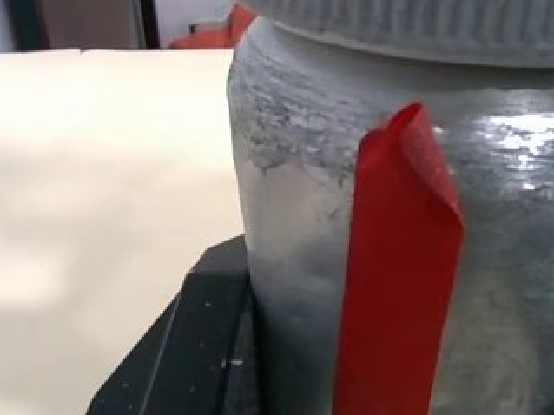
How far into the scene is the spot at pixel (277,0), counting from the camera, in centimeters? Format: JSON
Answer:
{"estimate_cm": 6.2}
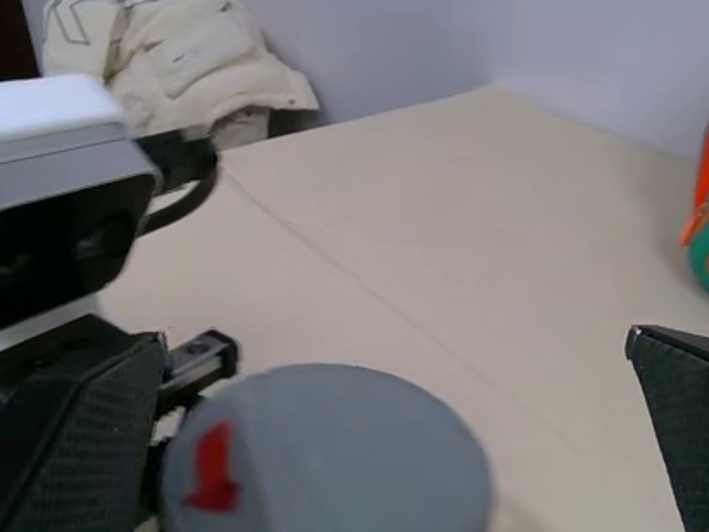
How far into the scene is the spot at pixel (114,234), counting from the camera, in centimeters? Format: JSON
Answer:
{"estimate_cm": 15.1}
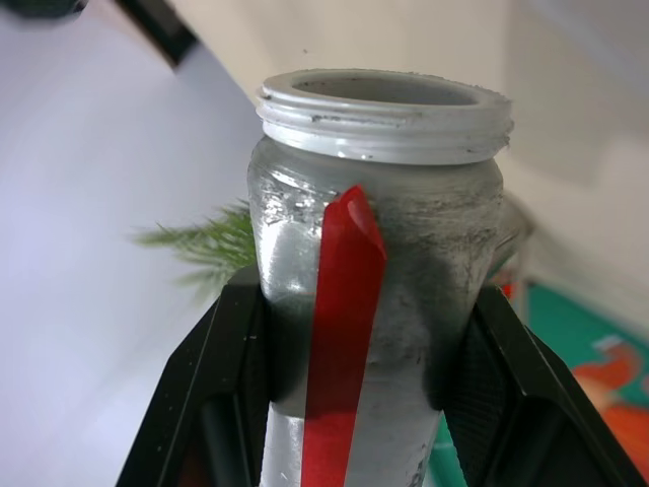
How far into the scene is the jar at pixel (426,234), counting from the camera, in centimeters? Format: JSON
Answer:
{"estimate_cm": 6.0}
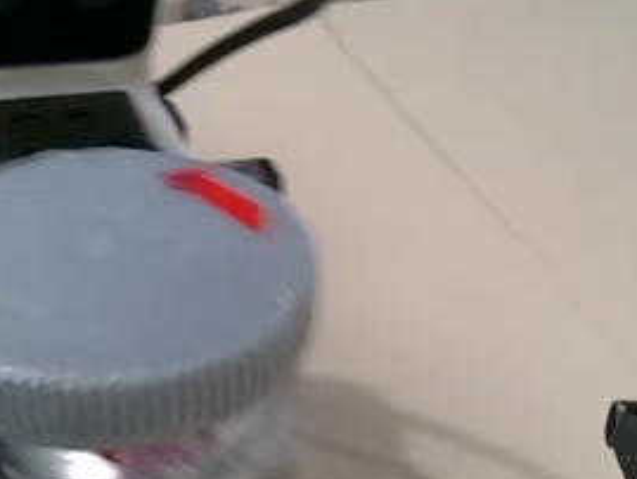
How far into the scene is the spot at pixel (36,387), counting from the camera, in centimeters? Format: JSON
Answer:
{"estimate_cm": 8.6}
